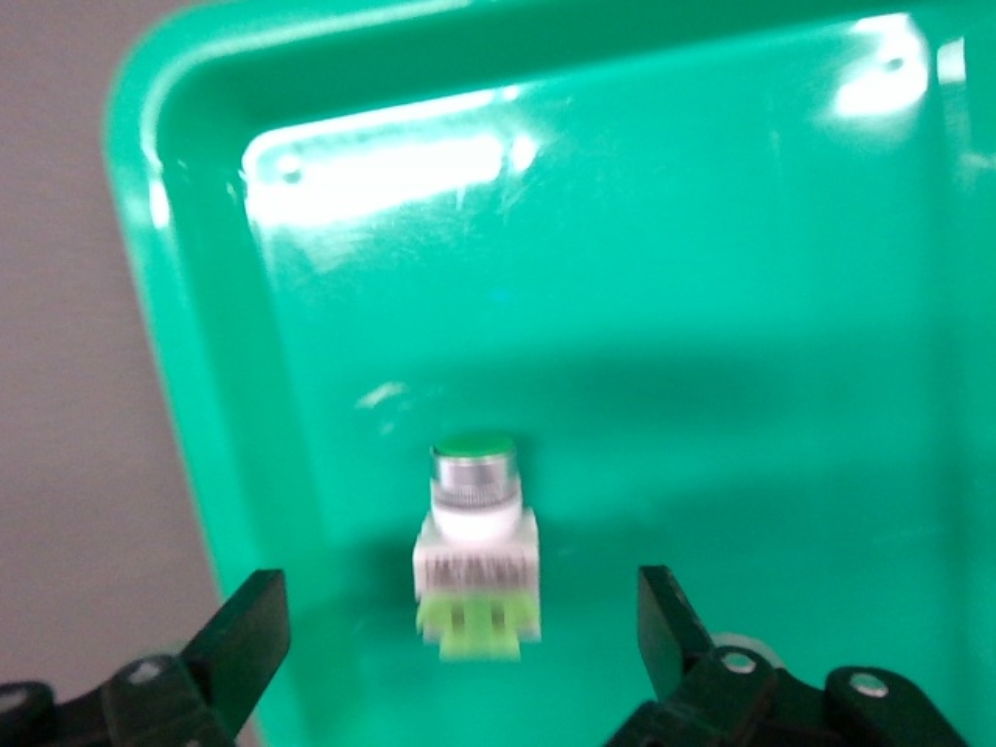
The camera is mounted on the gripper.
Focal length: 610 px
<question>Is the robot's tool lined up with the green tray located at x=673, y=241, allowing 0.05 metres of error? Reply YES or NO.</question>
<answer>NO</answer>
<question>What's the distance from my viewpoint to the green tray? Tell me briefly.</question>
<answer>Approximately 0.19 metres.</answer>
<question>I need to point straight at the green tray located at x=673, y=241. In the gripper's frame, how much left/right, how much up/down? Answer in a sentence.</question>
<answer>You'd move 0.06 metres right and 0.10 metres up.</answer>
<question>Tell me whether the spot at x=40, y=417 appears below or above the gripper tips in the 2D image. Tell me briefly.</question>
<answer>The spot at x=40, y=417 appears above the gripper tips in the 2D image.</answer>
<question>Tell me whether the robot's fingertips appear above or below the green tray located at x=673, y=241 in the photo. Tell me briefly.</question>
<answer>In the photo, the robot's fingertips are below the green tray located at x=673, y=241.</answer>
